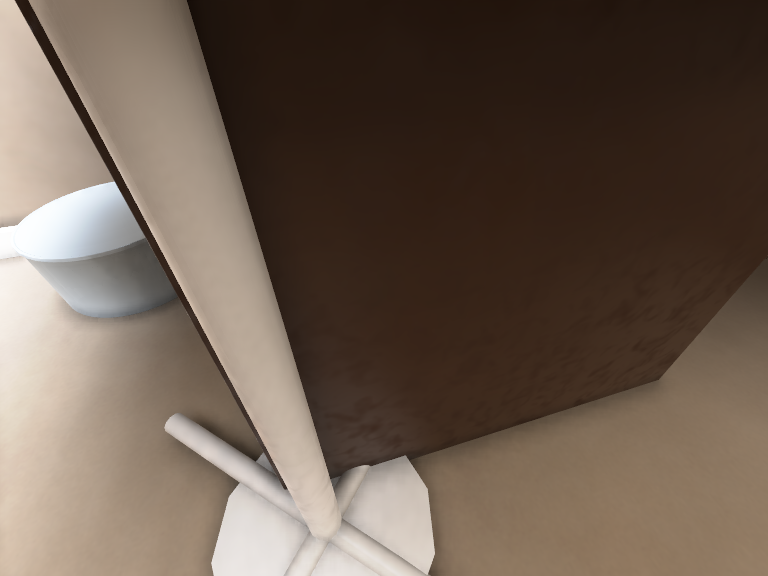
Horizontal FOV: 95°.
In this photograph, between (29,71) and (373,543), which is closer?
(373,543)

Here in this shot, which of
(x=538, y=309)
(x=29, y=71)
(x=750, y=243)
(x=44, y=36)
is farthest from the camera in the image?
(x=29, y=71)

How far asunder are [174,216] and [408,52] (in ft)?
0.502

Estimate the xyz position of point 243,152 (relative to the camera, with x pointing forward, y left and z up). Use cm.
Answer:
(20.7, 8.2, 7.9)

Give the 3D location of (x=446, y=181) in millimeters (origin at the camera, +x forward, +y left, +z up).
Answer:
(260, -46, 78)

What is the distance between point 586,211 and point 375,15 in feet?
0.805

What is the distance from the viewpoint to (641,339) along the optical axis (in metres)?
0.537

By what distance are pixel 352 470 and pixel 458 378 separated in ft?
0.737

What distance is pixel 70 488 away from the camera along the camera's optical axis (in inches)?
21.71

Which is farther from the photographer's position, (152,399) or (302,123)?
(152,399)

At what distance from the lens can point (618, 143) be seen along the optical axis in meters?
0.284

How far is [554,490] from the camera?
0.539m

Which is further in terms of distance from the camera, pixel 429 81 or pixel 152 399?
pixel 152 399

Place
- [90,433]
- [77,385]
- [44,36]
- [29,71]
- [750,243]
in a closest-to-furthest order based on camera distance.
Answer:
[44,36] → [750,243] → [90,433] → [77,385] → [29,71]

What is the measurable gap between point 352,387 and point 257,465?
0.266 meters

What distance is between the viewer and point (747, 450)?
0.579 metres

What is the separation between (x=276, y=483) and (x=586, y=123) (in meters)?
0.569

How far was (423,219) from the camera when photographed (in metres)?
0.276

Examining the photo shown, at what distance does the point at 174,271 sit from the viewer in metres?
0.169

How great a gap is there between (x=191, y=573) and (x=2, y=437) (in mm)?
446

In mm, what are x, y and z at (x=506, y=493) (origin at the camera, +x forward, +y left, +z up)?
(537, -185, -311)

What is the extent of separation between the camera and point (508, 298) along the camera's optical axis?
1.225 feet

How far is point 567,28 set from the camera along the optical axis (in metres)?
0.216
